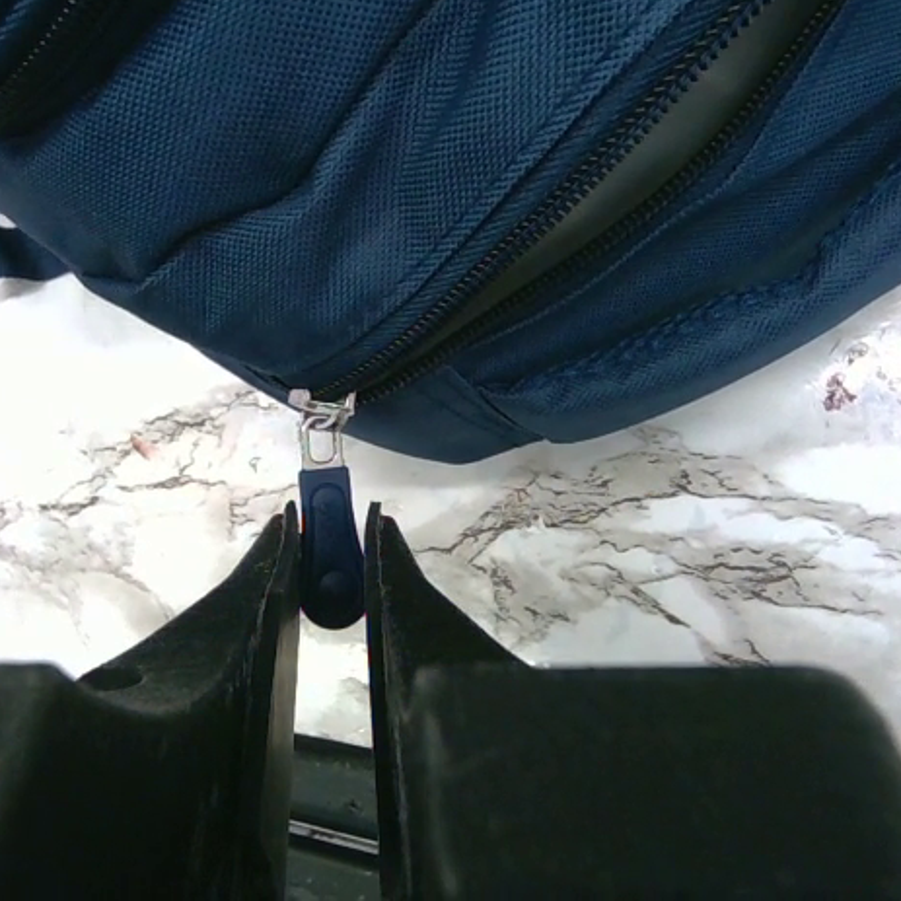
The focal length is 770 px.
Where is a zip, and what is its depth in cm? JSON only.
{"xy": [781, 14], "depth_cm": 10.5}
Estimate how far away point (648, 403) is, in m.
0.164
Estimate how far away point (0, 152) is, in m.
0.121
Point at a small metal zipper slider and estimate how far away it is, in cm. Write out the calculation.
Position in the image: (331, 578)
Endpoints: (323, 404), (334, 627)
Size in pixels = √((334 - 323)² + (627 - 404)²) = 223 px
Actual size ≈ 4.1 cm
Distance = focal length × actual size / size in pixels = 770 × 4.1 / 223 = 14.2 cm
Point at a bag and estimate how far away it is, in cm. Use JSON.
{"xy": [522, 205], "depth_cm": 11.0}
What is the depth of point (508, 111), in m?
0.103
